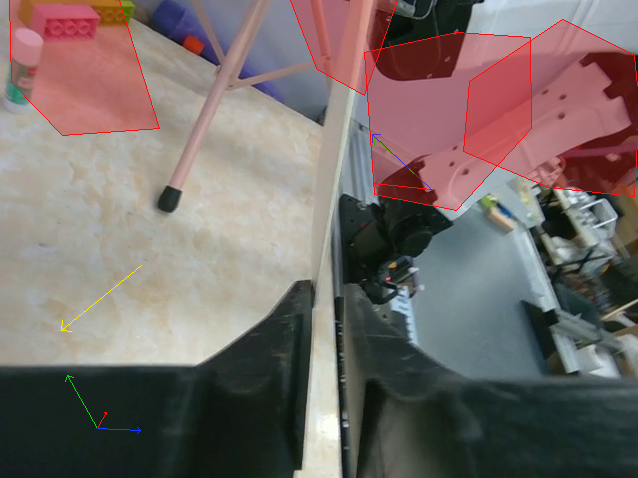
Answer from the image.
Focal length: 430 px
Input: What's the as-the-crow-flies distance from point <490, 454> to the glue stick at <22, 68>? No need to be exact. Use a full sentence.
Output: A straight line from point <490, 454> to the glue stick at <22, 68> would be 46 cm long.
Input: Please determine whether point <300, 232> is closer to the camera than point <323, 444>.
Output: No.
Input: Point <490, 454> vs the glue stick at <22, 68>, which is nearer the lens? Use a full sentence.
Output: Between point <490, 454> and the glue stick at <22, 68>, the lens is nearest to point <490, 454>.
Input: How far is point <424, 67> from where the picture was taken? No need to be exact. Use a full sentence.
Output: In camera coordinates, point <424, 67> has a depth of 29 cm.
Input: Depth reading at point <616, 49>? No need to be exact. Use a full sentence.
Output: The distance between the lens and point <616, 49> is 33 cm.
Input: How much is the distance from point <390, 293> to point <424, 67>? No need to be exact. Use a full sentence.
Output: The distance of point <390, 293> from point <424, 67> is about 34 cm.
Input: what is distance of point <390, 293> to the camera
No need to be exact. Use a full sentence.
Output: Point <390, 293> appears at a camera distance of 57 cm.
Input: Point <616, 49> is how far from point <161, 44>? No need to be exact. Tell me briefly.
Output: Straight-line distance, point <161, 44> to point <616, 49>: 53 cm.
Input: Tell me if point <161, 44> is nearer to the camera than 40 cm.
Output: No.
